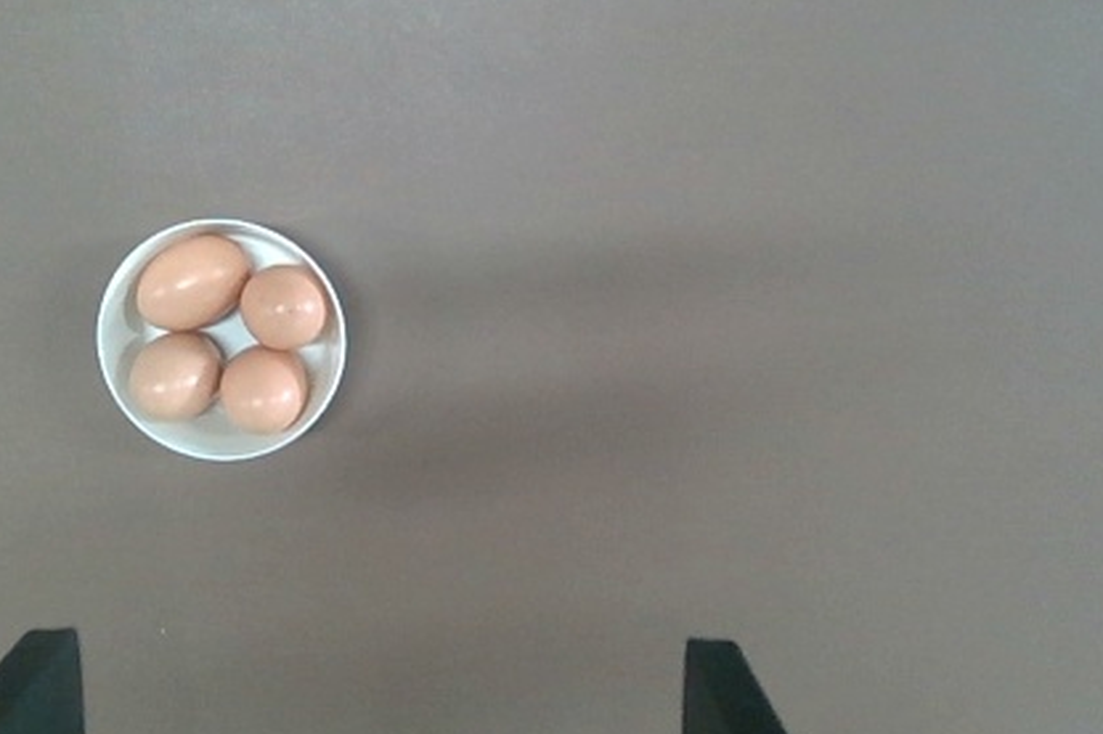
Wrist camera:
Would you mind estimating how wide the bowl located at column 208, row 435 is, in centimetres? 12.2 centimeters
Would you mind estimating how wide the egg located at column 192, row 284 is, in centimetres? 5.5 centimeters
